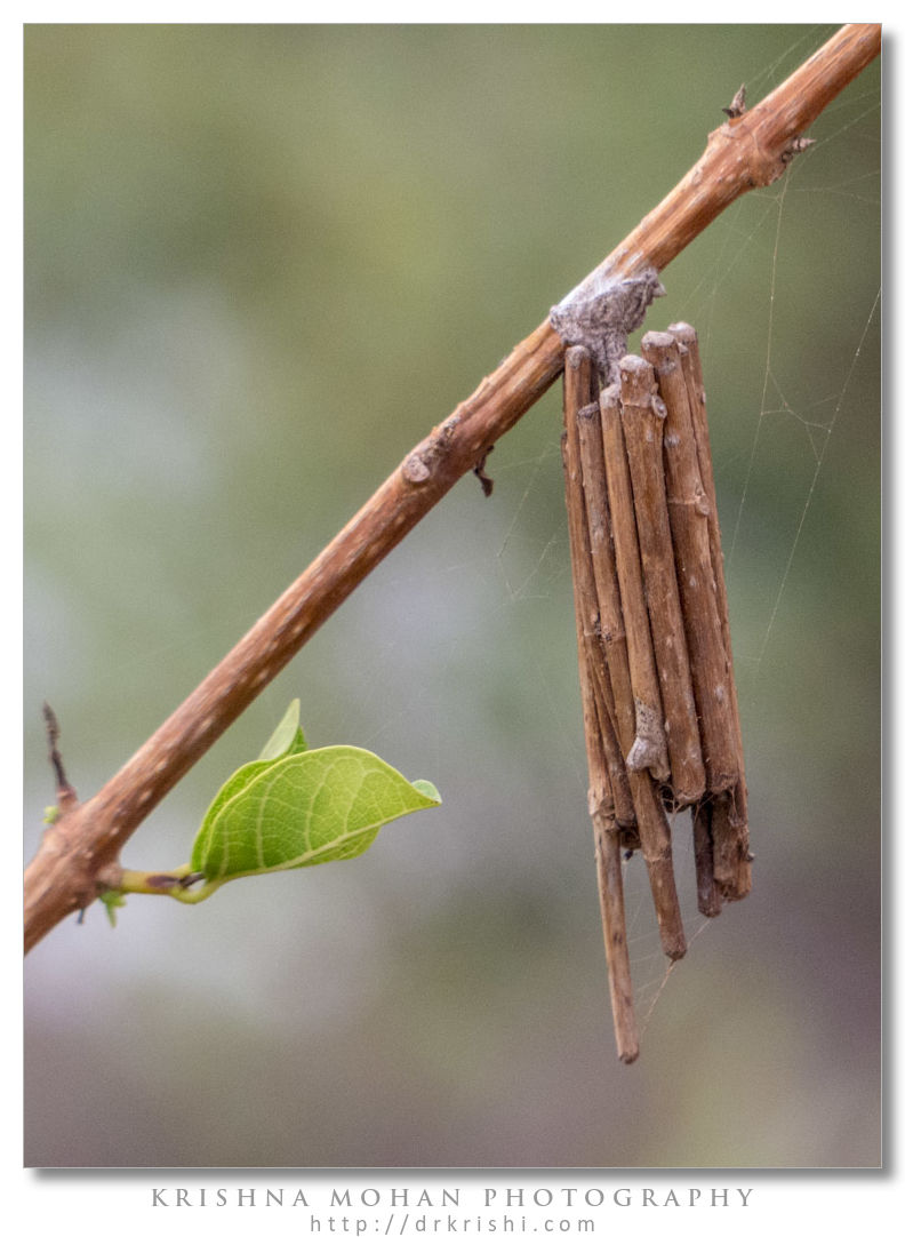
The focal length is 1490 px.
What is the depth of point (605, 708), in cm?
9.4
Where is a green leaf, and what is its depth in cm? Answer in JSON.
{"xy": [302, 813], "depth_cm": 9.3}
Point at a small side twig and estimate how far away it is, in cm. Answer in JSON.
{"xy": [57, 764], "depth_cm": 8.9}
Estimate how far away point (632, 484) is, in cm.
9.1
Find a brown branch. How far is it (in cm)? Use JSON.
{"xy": [421, 488], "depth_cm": 9.3}
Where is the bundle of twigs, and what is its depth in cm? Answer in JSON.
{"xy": [651, 639], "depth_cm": 9.2}
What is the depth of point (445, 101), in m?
0.136
